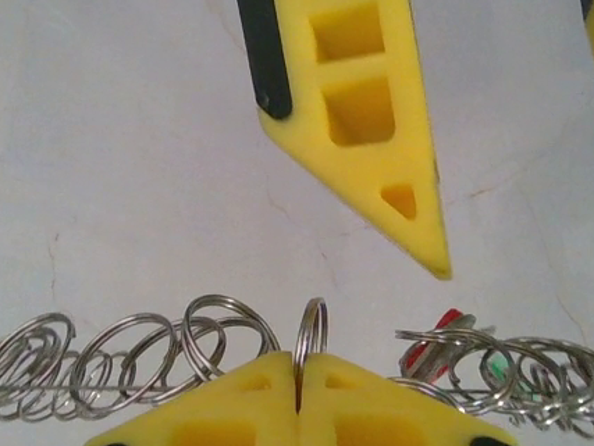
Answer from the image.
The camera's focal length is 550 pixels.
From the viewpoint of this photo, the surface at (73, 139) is 51.4 centimetres away.
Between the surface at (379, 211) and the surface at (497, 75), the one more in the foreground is the surface at (379, 211).
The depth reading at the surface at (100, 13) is 55.8 centimetres.
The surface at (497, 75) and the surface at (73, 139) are 38.1 centimetres apart.
